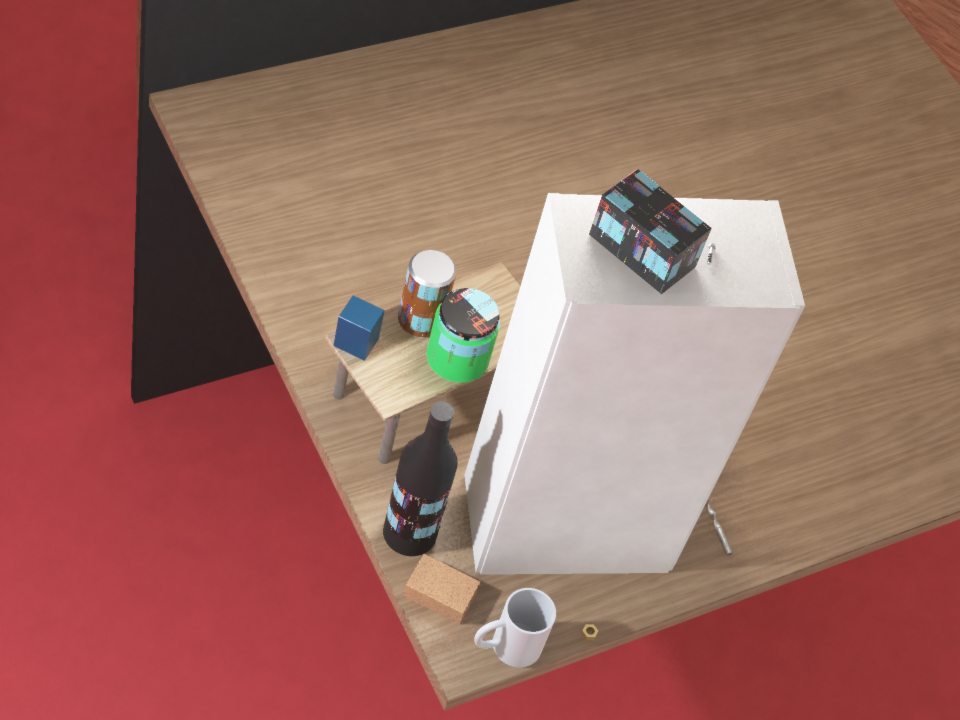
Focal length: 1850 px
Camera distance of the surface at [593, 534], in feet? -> 8
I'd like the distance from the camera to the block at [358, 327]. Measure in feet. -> 8
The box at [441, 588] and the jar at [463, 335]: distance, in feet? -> 1
